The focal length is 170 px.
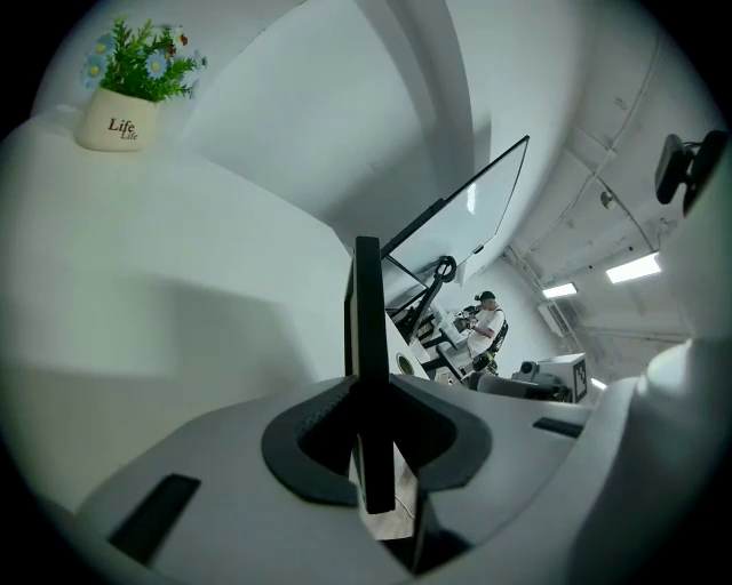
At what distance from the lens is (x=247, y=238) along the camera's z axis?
0.714ft

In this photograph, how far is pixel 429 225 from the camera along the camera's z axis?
682 millimetres

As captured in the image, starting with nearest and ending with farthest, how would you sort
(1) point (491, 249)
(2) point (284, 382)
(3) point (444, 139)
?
(2) point (284, 382), (3) point (444, 139), (1) point (491, 249)

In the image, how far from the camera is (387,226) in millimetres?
1015

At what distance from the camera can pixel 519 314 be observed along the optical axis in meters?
3.59

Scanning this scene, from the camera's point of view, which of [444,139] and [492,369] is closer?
[444,139]

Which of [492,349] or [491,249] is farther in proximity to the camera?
[491,249]

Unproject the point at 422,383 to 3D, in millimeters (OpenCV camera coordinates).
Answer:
(31, 52, 88)

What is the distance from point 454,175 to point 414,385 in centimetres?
122.6

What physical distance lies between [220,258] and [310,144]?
53.3 centimetres

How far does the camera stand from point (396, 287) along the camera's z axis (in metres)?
2.01

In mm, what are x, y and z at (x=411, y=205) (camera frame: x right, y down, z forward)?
(263, -514, 953)

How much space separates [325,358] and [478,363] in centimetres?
247.3

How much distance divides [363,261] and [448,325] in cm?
217.5

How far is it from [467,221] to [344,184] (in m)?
0.68

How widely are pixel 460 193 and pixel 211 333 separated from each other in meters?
0.82

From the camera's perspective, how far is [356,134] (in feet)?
1.60

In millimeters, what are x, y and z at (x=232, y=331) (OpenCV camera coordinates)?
(-119, 36, 128)

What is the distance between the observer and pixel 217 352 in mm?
107

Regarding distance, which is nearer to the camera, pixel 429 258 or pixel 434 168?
pixel 434 168

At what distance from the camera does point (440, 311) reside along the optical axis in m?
2.03

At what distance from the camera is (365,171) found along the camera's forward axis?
0.64 metres

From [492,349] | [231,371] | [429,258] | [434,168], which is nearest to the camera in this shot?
[231,371]
